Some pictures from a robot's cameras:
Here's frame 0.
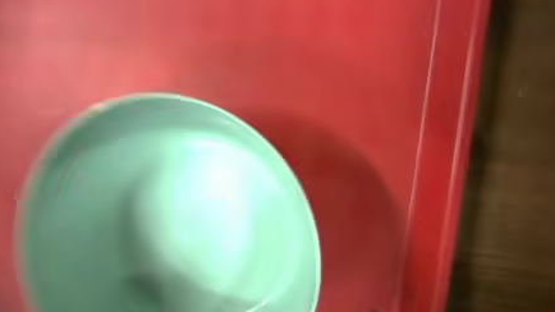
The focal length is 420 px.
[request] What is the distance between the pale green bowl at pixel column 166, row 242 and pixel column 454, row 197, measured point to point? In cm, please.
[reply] 12.6
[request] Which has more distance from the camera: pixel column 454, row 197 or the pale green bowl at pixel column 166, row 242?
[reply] pale green bowl at pixel column 166, row 242
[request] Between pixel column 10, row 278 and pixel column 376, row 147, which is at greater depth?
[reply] pixel column 10, row 278
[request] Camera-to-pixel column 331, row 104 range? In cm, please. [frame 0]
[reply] 18.2
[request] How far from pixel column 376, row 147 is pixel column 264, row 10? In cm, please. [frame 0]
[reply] 7.8
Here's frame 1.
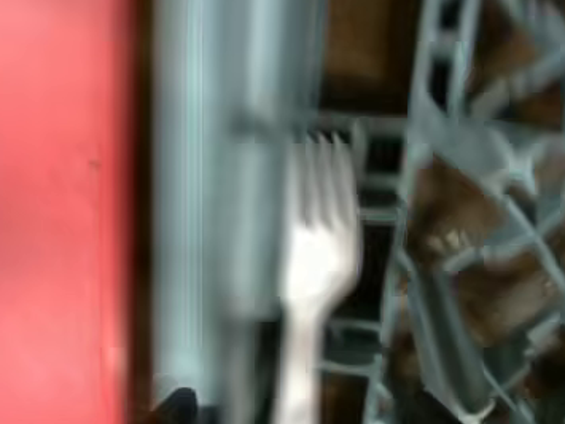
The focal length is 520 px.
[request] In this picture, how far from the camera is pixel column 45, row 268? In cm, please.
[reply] 21.7
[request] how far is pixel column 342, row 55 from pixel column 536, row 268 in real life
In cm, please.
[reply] 10.3
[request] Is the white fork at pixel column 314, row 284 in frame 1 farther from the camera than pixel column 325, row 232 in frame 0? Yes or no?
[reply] No.
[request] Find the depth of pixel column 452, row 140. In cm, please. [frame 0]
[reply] 16.4
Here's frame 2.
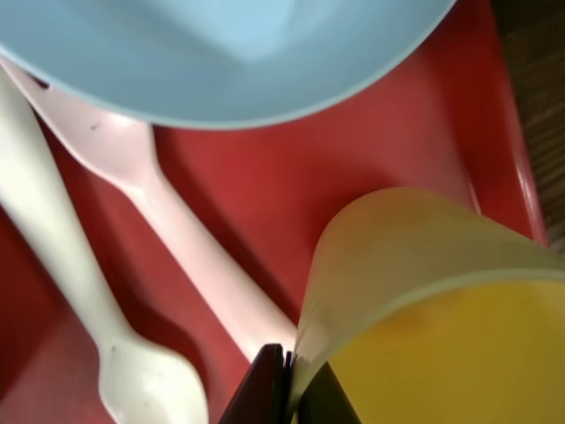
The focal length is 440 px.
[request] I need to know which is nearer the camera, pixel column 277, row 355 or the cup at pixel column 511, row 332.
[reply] pixel column 277, row 355
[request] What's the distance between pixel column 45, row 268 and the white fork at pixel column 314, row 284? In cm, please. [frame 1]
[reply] 12.8
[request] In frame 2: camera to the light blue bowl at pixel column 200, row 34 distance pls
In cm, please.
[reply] 12.2
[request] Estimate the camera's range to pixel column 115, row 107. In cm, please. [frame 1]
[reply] 19.1
